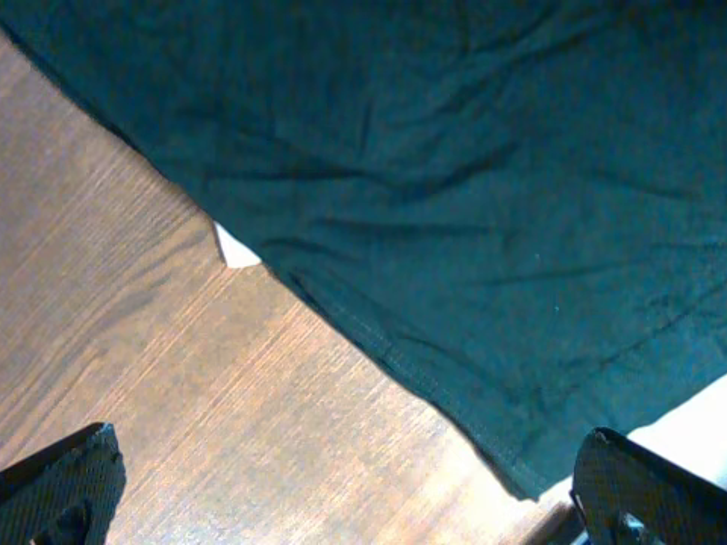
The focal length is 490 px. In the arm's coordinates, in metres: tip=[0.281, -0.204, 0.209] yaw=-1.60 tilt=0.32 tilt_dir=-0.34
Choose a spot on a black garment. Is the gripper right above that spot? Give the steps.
Black garment: pixel (523, 176)
Spot straight below the gripper: (315, 284)
Offset right in the picture ≈ 0.129 m
Offset up in the picture ≈ 0.068 m
Picture right, in the arm's axes = (cos(yaw), sin(yaw)) = (cos(-1.60), sin(-1.60)) = (-0.029, -1.000)
Picture up, in the arm's axes = (-sin(yaw), cos(yaw)) = (1.000, -0.029)
Move = offset right * picture right + offset up * picture up = 0.129 * (-0.029, -1.000) + 0.068 * (1.000, -0.029) = (0.064, -0.131) m
Goal = tip + move = (0.281, -0.204) + (0.064, -0.131) = (0.345, -0.335) m
Length of the move = sqrt(0.064^2 + (-0.131)^2) = 0.146 m
Lined up (within 0.02 m)? 0.146 >= 0.02, so no
